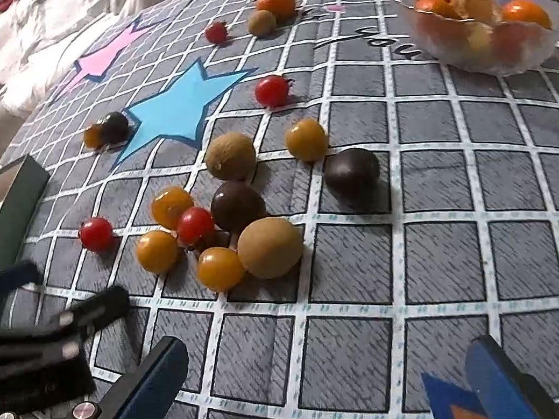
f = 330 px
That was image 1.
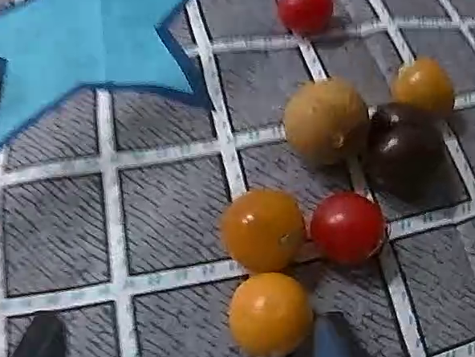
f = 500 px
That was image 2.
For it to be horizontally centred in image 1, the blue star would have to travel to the right.
